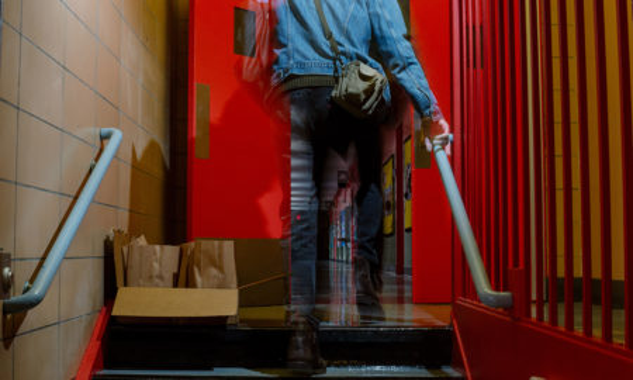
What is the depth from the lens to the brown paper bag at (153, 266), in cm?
190.1
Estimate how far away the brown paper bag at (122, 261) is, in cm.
188.0
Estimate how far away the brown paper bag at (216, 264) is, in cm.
193.6
